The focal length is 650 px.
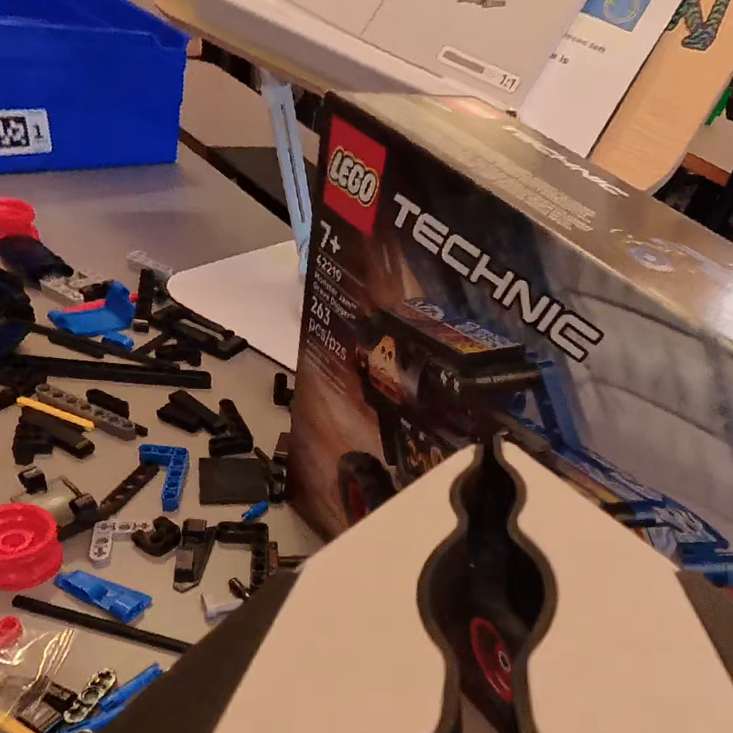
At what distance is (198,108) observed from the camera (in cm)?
83.8

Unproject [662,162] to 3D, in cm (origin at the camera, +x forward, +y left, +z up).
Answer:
(32.9, -14.9, 9.6)

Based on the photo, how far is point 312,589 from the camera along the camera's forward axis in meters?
0.089

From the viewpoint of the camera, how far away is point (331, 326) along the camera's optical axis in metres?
0.277

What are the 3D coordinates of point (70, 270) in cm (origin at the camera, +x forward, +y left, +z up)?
(48.1, 17.8, 4.9)

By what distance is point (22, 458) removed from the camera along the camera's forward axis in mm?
341

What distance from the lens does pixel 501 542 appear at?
0.217 metres

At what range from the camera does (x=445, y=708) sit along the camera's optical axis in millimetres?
67

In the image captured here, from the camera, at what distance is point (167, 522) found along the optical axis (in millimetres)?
313

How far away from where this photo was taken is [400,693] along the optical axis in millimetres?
70

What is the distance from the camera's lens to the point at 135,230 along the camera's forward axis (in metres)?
0.572
